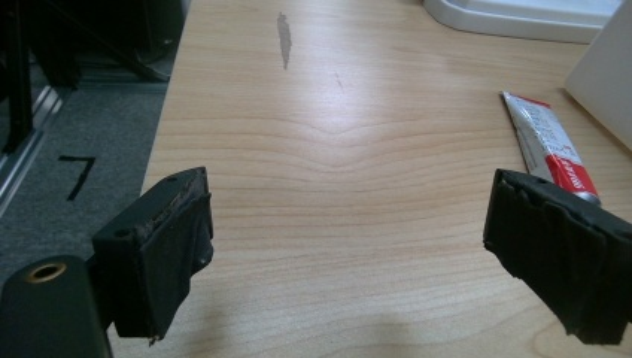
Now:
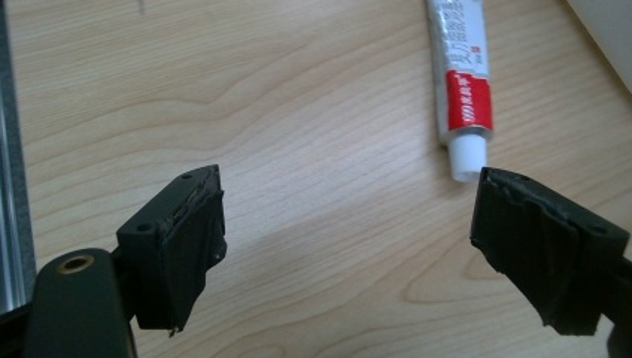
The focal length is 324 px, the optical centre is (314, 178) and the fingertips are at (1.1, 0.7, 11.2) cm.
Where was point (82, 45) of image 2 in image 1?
[233, 73]
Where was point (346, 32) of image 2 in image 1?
[448, 120]
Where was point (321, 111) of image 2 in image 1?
[431, 164]
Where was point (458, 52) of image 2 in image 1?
[554, 145]
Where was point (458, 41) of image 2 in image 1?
[550, 138]
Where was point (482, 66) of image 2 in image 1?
[576, 158]
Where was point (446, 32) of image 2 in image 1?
[538, 132]
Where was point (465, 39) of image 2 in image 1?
[556, 139]
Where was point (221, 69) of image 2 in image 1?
[345, 116]
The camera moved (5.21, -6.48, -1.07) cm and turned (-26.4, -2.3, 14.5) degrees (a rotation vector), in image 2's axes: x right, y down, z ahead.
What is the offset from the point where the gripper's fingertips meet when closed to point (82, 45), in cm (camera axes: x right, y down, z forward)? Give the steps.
Match in image 1: (233, 73)
Lens distortion: small
With the camera's turn undone = (233, 73) rotated by (26.4, 2.3, -14.5) degrees = (172, -100)
Parallax in y = -100 - 45 = -145 px
Pixels from centre = -100 - 178 = -278 px
Depth = (focal length * move down - pixels from centre * move ahead) / parallax = (324 * (-6.48) - (-278) * (-1.07)) / (-145) = (-2099.52 - 297.46) / (-145) = -2396.98 / (-145) = 16.5 cm
Right of the camera = (x - centre x) * depth / focal length = (82 - 314) * 16.5 / 324 = -11.8 cm
Down from the camera = (y - centre y) * depth / focal length = (45 - 178) * 16.5 / 324 = -6.8 cm
From the fingertips = (right, down, depth) - fingertips = (-11.8, -6.8, 16.5) - (1.1, 0.7, 11.2) = (-12.9, -7.5, 5.3) cm
Would the fingertips close on that exact spot? no
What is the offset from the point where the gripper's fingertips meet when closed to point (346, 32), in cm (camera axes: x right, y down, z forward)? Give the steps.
Match in image 1: (448, 120)
Lens distortion: small
With the camera's turn undone = (448, 120) rotated by (26.4, 2.3, -14.5) degrees = (454, -112)
Parallax in y = -112 - 32 = -144 px
Pixels from centre = -112 - 178 = -290 px
Depth = (focal length * move down - pixels from centre * move ahead) / parallax = (324 * (-6.48) - (-290) * (-1.07)) / (-144) = (-2099.52 - 310.3) / (-144) = -2409.82 / (-144) = 16.7 cm
Right of the camera = (x - centre x) * depth / focal length = (346 - 314) * 16.7 / 324 = 1.6 cm
Down from the camera = (y - centre y) * depth / focal length = (32 - 178) * 16.7 / 324 = -7.5 cm
From the fingertips = (right, down, depth) - fingertips = (1.6, -7.5, 16.7) - (1.1, 0.7, 11.2) = (0.5, -8.2, 5.5) cm
Would the fingertips close on that exact spot? no
